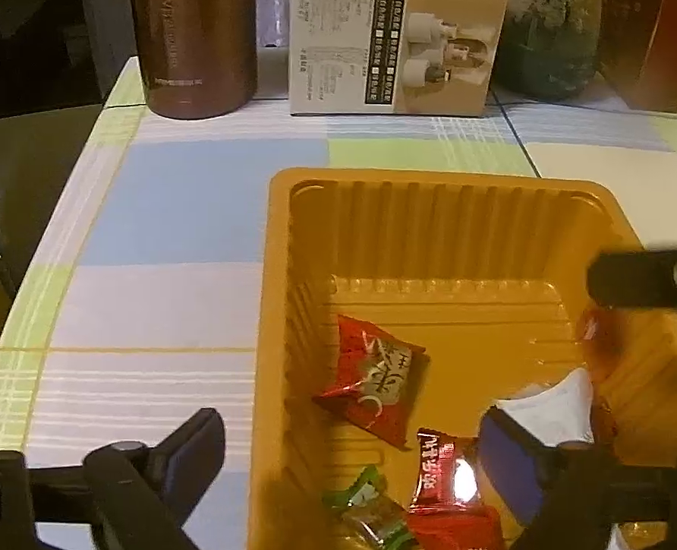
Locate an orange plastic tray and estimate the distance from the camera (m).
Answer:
(286, 272), 0.263 m

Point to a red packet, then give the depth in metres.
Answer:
[373,381], 0.264 metres

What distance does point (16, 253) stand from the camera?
33.27 inches

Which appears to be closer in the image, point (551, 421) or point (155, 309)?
point (551, 421)

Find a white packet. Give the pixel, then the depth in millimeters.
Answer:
(555, 412), 238 millimeters

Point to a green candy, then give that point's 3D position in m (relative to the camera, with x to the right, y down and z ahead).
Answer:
[373,510], at (0.015, 0.102, 0.231)

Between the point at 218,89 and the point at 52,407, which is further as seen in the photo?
the point at 218,89

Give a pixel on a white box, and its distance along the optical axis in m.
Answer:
(391, 27), 0.436 m

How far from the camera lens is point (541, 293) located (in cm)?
35.0

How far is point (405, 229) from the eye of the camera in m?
0.336

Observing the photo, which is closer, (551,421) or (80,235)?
(551,421)

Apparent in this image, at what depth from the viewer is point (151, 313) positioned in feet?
1.071

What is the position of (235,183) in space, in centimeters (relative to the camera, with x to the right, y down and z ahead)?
(-7.8, -6.9, 41.8)

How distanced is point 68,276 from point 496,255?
0.278 m

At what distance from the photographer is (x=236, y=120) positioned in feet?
1.588

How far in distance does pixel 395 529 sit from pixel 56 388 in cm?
19.7

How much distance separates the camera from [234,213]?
0.393 m

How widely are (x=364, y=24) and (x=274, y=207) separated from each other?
0.225 metres

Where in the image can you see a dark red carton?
(658, 27)

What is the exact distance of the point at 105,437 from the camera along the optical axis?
265 millimetres

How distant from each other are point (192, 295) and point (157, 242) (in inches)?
2.23

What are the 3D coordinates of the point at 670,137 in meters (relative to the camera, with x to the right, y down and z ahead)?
(0.343, -0.144, 0.503)

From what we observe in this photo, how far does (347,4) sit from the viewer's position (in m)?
0.420
